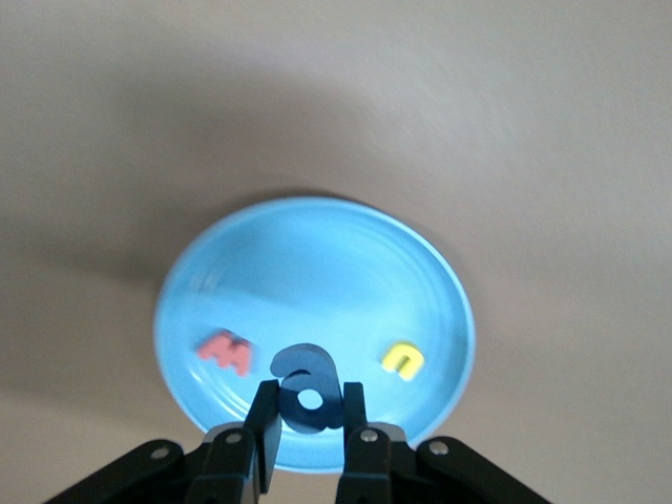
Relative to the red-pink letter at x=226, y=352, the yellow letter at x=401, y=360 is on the right in the image.
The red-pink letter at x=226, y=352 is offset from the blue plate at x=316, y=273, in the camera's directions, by 60 millimetres to the left, 53 millimetres down and 12 millimetres forward.
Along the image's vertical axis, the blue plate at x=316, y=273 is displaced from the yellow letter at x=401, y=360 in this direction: up.
